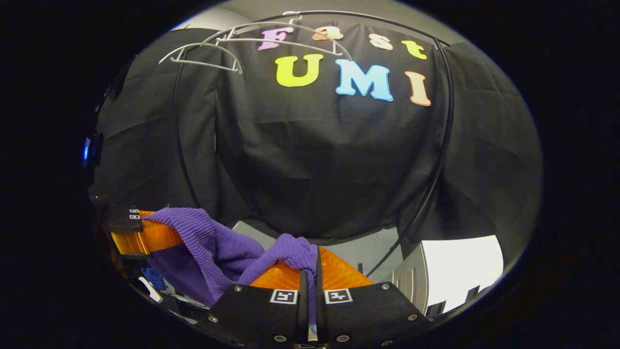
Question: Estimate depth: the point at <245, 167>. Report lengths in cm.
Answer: 85.8cm

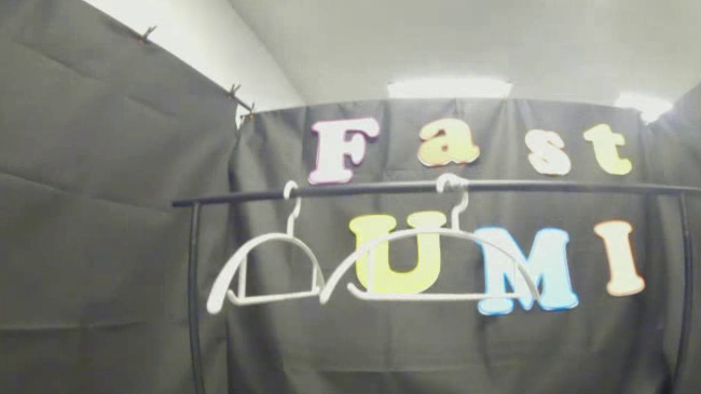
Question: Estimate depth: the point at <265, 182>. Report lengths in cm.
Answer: 146.1cm

